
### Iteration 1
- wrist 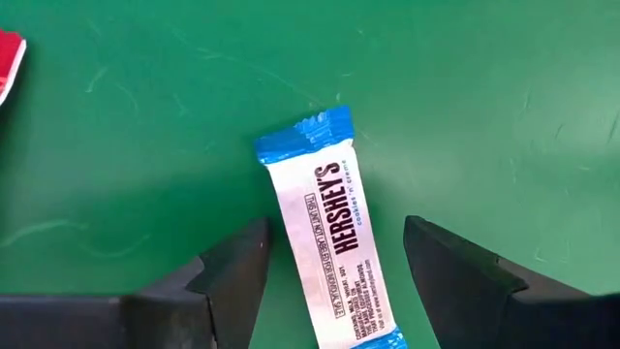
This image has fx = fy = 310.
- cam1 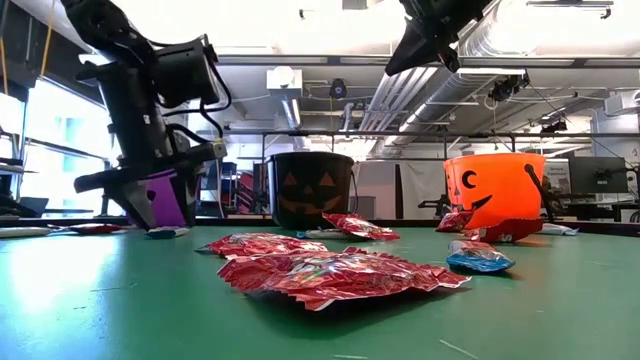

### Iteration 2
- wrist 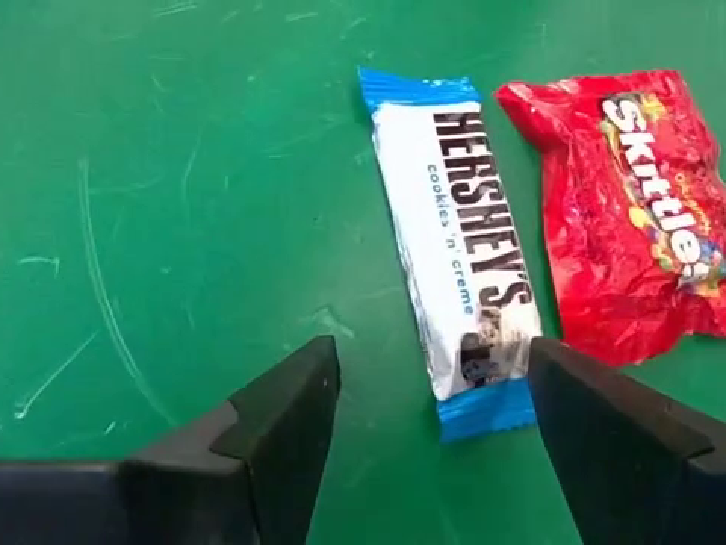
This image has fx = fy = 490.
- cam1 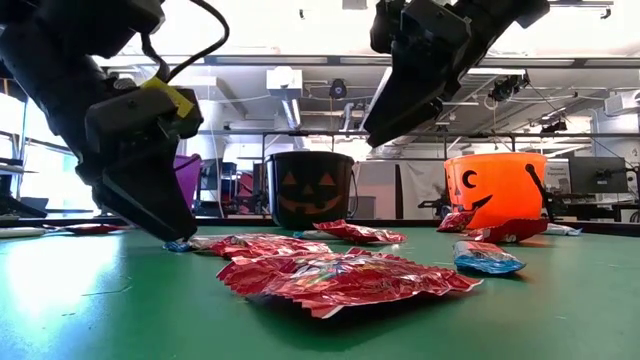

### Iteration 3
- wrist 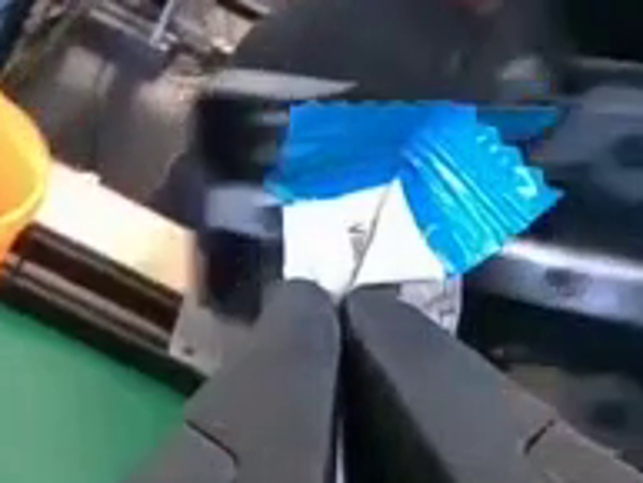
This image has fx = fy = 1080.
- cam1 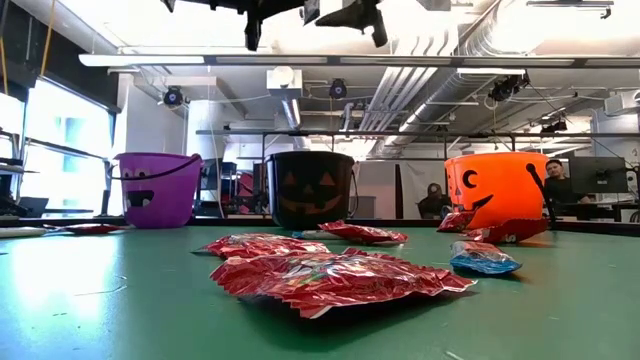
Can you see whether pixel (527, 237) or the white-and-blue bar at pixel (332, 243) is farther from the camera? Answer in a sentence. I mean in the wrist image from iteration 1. I think pixel (527, 237).
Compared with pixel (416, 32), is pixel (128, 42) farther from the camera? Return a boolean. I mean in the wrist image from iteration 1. false
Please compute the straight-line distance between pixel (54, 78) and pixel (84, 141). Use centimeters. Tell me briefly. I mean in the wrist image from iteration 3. Straight line: 25.3cm.
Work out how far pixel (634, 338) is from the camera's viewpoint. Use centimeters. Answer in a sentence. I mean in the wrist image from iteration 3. The camera is 20.2cm from pixel (634, 338).
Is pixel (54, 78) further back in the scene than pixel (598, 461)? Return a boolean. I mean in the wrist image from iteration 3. true
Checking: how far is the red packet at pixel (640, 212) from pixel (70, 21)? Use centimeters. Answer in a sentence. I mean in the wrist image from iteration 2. That's roughly 14.3cm.
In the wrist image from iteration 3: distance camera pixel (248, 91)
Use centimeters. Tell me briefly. Roughly 21.9cm.
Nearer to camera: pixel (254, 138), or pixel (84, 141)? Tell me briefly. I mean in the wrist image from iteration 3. Pixel (254, 138), by the look of it.
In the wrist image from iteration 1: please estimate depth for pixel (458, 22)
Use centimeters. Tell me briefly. Estimated at 11.4cm.
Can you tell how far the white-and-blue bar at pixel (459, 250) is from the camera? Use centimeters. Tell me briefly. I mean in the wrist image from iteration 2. 11.2cm, roughly.
